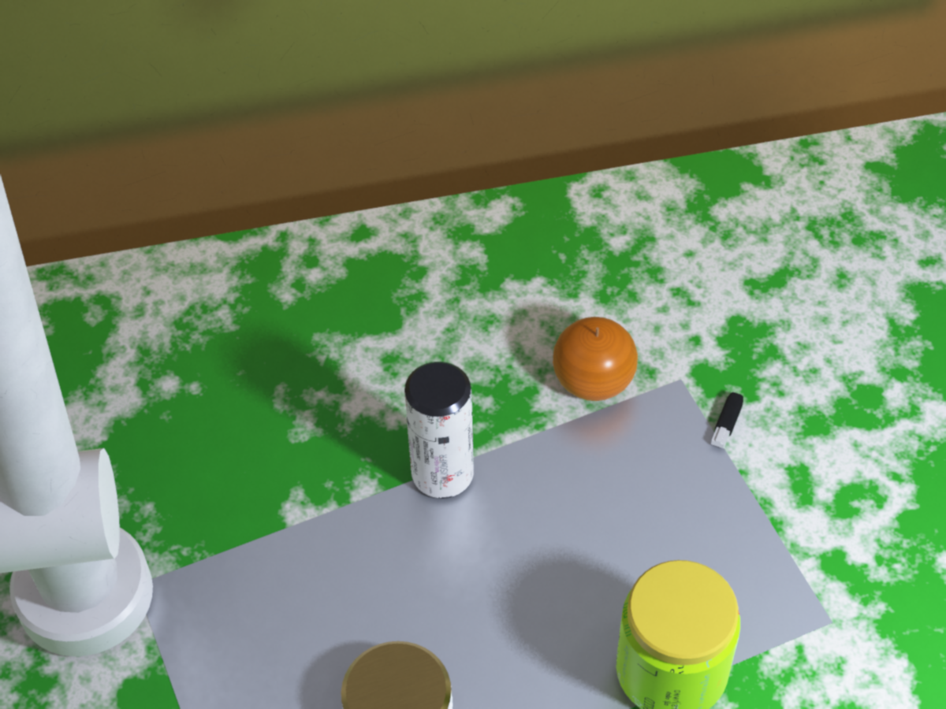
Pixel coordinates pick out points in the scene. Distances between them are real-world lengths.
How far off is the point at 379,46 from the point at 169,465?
43.8 cm

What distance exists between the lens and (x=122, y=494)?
4.708ft

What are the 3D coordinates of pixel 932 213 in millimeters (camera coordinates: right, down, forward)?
(439, -135, 1604)

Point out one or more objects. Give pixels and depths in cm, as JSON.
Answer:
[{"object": "plug", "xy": [728, 419], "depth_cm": 145.2}]

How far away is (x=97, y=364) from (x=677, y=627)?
1.956ft

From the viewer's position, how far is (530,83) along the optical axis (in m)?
1.65

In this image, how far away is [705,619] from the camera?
1.24 metres

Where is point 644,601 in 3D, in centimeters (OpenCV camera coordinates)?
(12.7, 18.4, 124.7)

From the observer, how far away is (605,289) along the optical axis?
61.27 inches

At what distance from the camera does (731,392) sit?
1.47 m

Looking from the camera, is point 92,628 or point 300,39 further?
point 300,39

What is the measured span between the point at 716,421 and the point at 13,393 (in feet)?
2.03

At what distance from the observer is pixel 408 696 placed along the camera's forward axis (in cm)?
128.4

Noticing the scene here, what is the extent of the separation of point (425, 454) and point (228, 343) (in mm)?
258

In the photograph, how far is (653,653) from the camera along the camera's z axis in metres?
1.23

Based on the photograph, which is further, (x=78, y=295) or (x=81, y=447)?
(x=78, y=295)

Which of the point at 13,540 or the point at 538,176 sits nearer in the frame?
the point at 13,540

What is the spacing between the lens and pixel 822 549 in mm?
1393
